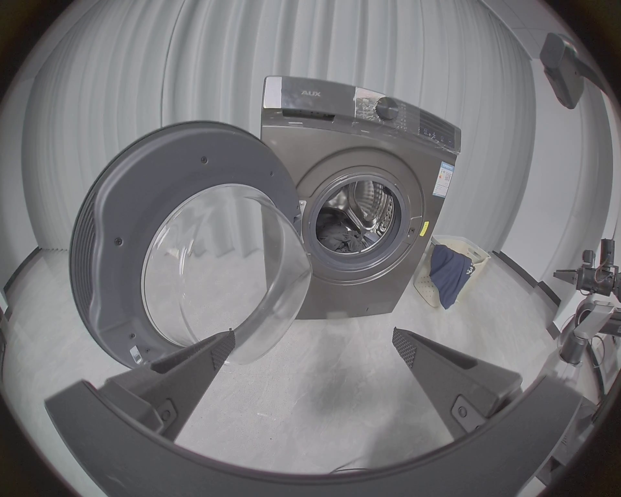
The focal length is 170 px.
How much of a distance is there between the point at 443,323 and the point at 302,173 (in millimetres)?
1015

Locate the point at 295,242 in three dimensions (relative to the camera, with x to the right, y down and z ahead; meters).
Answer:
(-0.029, -0.010, 0.330)

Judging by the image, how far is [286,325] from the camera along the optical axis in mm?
326

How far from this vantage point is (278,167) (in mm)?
287

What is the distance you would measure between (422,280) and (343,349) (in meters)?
0.655

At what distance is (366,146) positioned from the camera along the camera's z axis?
1.227ft

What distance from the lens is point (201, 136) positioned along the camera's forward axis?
0.147 metres

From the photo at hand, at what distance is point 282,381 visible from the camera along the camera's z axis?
1.599ft

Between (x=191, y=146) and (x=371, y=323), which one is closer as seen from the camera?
(x=191, y=146)

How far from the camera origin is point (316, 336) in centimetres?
66.3

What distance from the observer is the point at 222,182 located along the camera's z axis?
0.198m

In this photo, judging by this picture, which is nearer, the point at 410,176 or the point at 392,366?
the point at 410,176

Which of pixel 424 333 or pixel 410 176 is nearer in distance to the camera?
pixel 410 176

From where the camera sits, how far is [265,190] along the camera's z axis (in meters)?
0.280

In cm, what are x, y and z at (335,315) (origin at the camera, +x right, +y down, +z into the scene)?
(11.4, 30.4, 71.7)

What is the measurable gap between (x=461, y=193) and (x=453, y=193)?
16.0 centimetres

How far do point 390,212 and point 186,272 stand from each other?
1.901ft

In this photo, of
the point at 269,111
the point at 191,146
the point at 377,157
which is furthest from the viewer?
the point at 377,157

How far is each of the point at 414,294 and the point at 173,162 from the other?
1.180 m

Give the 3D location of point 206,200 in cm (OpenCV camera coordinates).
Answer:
(-13.0, -6.0, 18.6)

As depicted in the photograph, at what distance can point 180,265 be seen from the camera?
177 millimetres

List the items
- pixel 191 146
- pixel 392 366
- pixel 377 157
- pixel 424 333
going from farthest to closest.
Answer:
1. pixel 424 333
2. pixel 392 366
3. pixel 377 157
4. pixel 191 146

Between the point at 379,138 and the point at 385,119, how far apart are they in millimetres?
51
